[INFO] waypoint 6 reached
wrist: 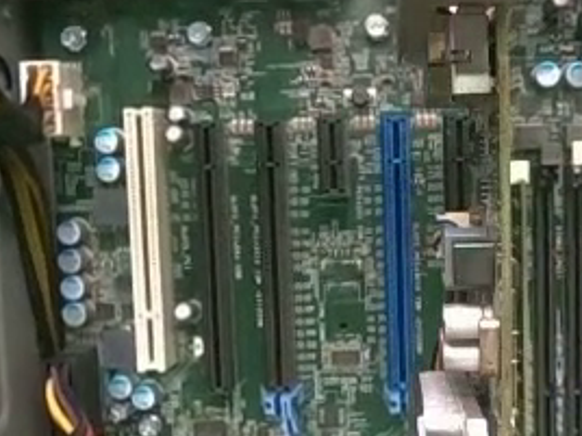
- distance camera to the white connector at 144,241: 11 inches
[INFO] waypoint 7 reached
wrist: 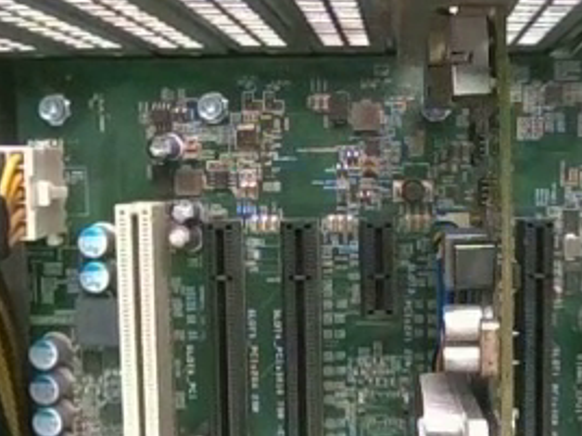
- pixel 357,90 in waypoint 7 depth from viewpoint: 9 inches
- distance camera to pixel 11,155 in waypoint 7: 8 inches
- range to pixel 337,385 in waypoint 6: 11 inches
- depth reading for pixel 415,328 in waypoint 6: 11 inches
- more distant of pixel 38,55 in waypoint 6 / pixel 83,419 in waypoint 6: pixel 38,55 in waypoint 6
